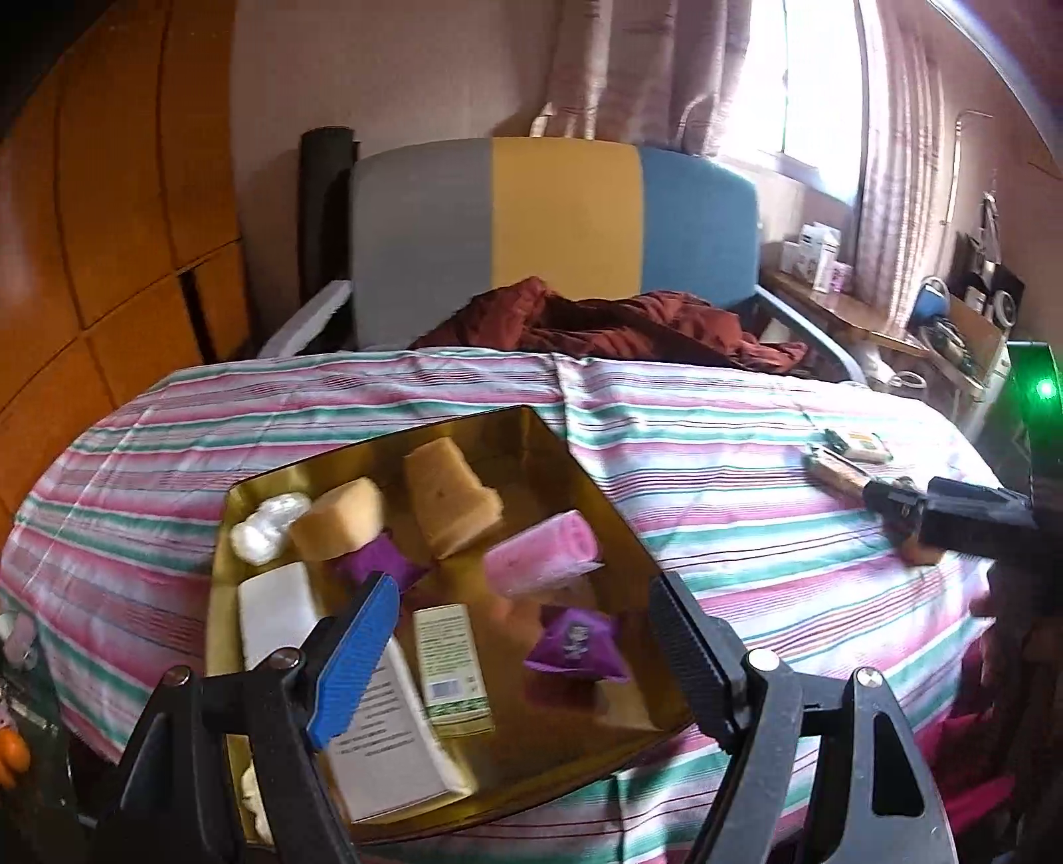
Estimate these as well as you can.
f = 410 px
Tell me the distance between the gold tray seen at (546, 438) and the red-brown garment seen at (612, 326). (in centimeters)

39.5

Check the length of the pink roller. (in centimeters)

7.2

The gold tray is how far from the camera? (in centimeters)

33.4

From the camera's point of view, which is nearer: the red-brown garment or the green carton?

green carton

